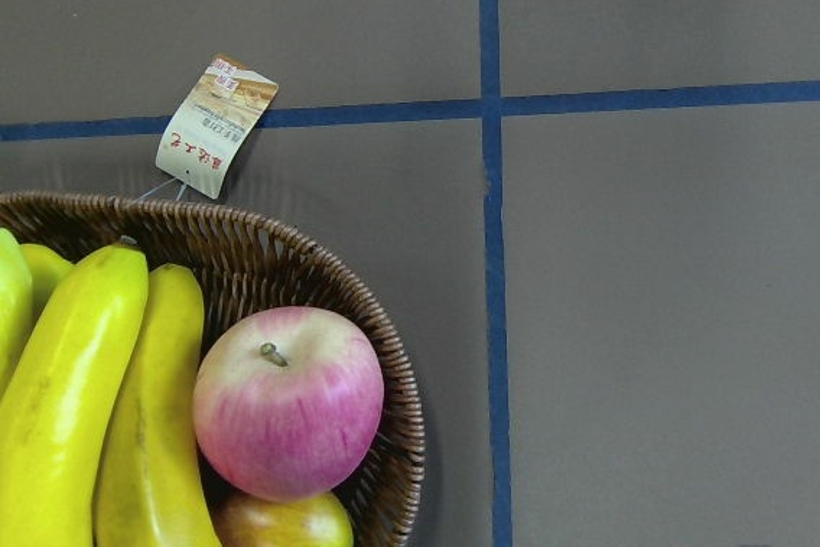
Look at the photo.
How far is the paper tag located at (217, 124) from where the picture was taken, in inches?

The camera is 14.3 inches from the paper tag located at (217, 124).

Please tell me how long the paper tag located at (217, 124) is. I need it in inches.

I'd say 2.8 inches.

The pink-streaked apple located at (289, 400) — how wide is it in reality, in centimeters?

Roughly 8.1 centimeters.

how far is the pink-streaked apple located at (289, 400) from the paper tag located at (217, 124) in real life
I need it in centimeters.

Looks like 16.5 centimeters.

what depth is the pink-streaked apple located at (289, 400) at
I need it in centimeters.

Roughly 27.2 centimeters.

